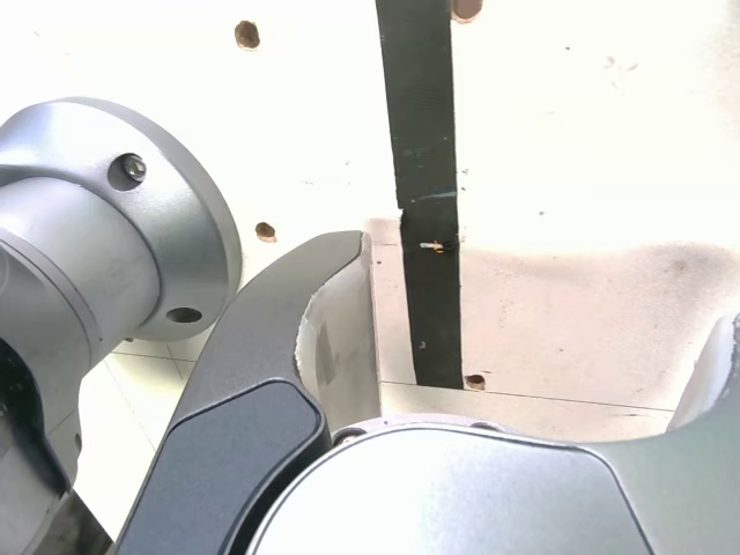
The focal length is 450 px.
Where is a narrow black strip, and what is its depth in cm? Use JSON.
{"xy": [414, 26], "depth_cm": 12.3}
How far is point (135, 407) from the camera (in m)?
0.264
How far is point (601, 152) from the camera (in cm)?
12.8
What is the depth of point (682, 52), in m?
0.111
